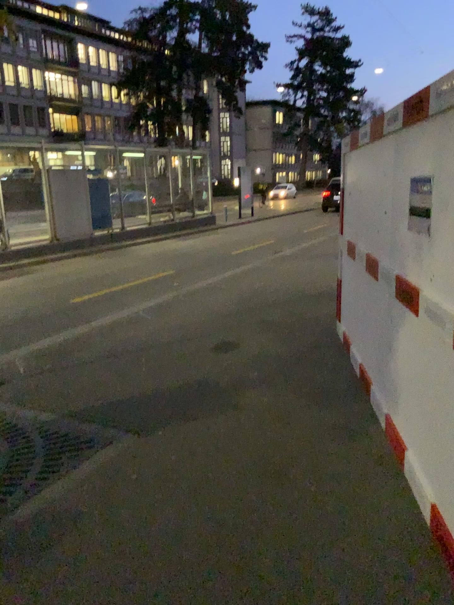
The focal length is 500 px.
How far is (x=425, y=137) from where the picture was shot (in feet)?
7.91

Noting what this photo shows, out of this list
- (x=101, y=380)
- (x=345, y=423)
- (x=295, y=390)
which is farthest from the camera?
(x=101, y=380)

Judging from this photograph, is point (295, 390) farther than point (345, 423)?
Yes

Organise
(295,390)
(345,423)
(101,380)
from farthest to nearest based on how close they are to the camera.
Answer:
(101,380) → (295,390) → (345,423)

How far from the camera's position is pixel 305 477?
9.63ft

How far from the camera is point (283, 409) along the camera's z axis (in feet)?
12.6

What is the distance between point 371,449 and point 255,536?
1.10 m

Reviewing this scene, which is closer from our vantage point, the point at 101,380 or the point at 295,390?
the point at 295,390

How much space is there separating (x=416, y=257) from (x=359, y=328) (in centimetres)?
171

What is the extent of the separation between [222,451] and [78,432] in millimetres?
1102

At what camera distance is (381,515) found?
2576mm

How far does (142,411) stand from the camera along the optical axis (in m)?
3.91

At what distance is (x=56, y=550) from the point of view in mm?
2420

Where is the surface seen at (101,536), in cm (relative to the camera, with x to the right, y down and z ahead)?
(-62, 120, 251)

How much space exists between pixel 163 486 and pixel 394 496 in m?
1.29

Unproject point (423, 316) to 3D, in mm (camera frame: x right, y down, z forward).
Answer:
(1007, 106, 2562)

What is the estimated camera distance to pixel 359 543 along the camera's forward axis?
2.38 meters

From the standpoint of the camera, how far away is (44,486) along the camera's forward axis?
2.96m

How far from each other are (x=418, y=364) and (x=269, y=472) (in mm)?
1089

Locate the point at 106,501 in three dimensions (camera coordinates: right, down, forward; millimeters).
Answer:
(-667, 1145, 2799)

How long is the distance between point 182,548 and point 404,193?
85.3 inches

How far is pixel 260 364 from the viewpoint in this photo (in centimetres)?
481
